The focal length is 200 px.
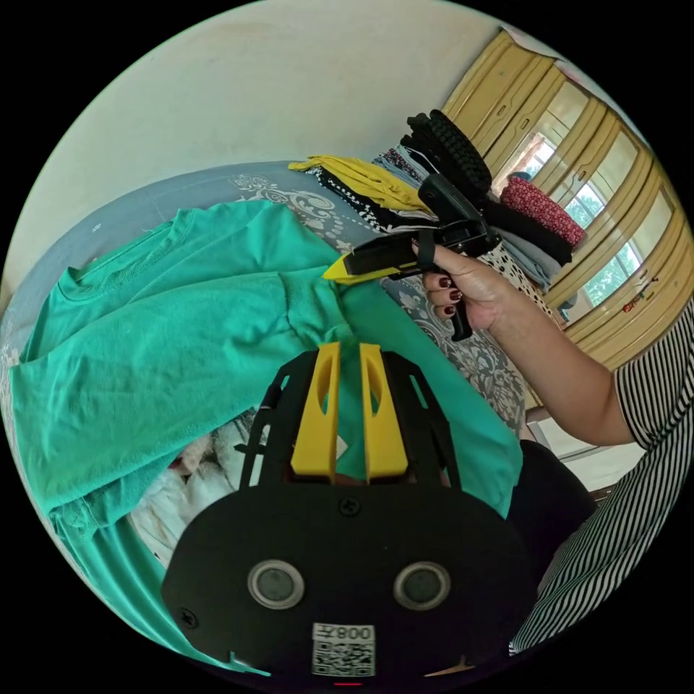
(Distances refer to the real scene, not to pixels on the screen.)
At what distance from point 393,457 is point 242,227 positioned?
38.7 centimetres

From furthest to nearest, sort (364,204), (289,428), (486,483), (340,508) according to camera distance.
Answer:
(364,204) → (486,483) → (289,428) → (340,508)

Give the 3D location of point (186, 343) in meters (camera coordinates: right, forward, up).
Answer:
(-0.179, 0.182, 0.011)

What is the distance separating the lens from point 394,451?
0.219 ft

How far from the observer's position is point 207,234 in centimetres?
25.0

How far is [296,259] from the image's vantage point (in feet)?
0.938

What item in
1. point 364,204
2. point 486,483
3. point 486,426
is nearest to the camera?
point 486,483

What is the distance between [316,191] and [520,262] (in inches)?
31.71

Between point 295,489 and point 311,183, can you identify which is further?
point 311,183

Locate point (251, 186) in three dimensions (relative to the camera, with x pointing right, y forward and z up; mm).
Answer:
(-243, 370, 420)

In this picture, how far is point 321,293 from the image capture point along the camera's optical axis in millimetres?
249

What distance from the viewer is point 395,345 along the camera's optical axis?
0.269m

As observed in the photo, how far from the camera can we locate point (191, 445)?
144 mm

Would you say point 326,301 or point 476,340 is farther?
point 476,340

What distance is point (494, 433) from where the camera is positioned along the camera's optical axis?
10.38 inches

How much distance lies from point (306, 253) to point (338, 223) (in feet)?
0.558

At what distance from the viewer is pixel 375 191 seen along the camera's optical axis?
40.8 centimetres

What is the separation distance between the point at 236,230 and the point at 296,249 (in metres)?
0.113

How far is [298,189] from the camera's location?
426 millimetres

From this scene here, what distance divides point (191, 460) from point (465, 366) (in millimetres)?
400

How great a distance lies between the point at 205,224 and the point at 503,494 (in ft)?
2.157

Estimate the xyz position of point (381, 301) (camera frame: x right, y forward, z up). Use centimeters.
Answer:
(4.9, 29.8, 7.8)
